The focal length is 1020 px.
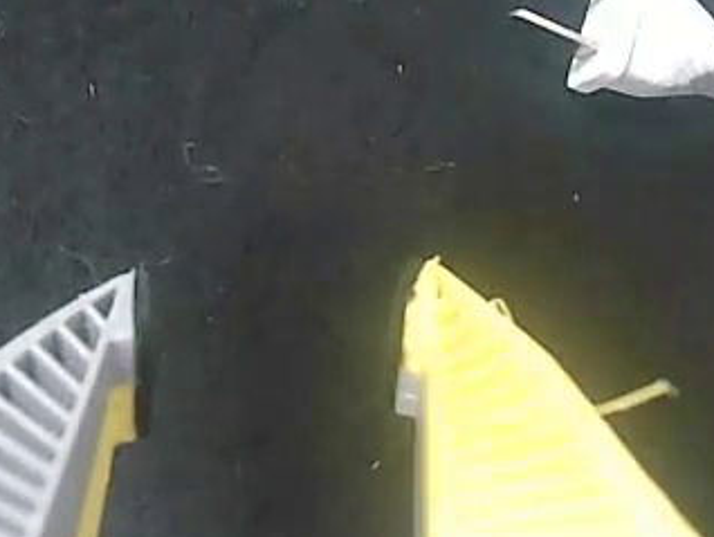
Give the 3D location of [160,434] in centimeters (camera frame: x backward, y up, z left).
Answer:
(-15.7, -2.5, 3.0)

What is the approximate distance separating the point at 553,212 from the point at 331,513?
6.0 centimetres

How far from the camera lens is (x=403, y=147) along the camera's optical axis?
16.9cm

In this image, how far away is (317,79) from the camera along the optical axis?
167mm

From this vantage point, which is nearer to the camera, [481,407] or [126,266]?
[481,407]

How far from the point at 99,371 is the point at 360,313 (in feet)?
0.212

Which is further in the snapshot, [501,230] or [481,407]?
[501,230]

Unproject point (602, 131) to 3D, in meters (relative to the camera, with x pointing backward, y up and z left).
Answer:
(-0.176, 0.023, -0.041)

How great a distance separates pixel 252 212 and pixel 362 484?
0.045 meters

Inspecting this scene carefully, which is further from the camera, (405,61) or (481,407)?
(405,61)

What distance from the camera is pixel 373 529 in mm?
162

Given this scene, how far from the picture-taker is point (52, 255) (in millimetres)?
156

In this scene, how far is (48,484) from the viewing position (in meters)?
0.090

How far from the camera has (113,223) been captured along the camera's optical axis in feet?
0.518

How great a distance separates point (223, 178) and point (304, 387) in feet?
0.115

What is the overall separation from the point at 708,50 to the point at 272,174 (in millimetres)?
74

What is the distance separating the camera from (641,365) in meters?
0.173

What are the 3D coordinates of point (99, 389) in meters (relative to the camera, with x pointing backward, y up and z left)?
(-0.105, -0.013, 0.027)

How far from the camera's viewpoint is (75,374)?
10.8 centimetres

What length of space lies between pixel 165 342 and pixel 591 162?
0.251ft

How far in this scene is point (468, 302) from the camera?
0.113m
